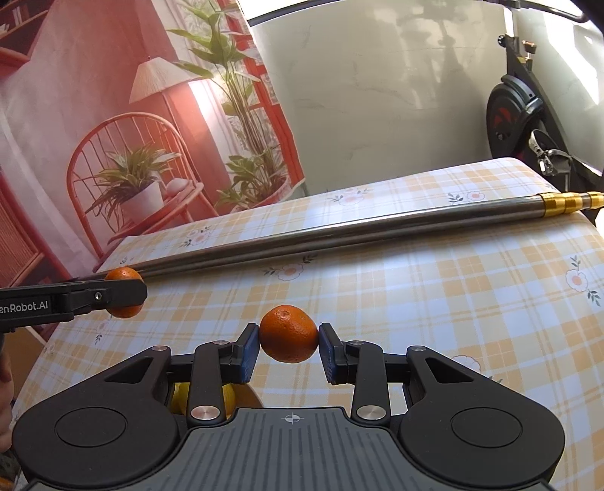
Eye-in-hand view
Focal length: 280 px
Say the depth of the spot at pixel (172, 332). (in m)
0.316
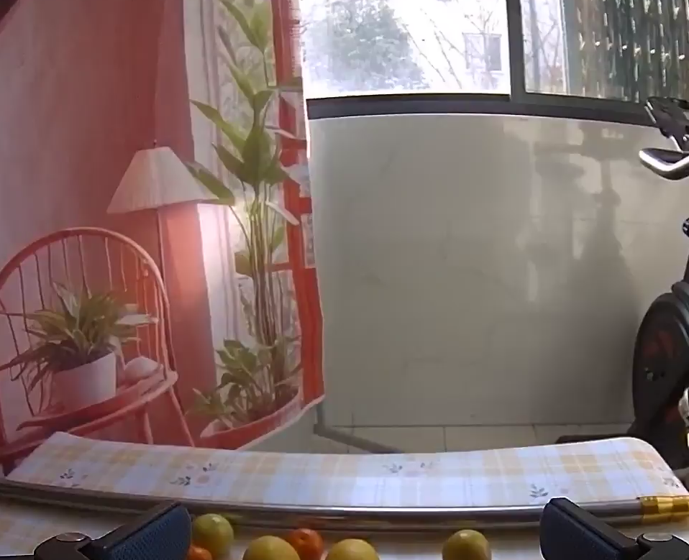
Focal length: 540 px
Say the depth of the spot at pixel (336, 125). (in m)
1.518
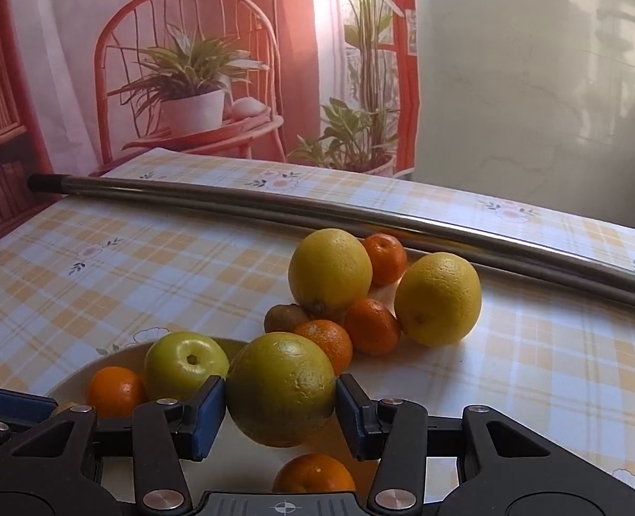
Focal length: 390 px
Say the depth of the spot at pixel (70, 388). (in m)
0.186
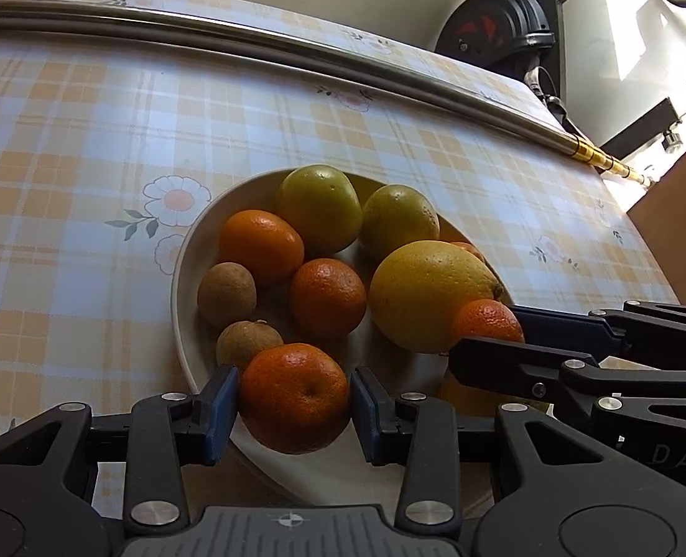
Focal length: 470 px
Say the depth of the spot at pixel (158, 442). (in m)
0.081
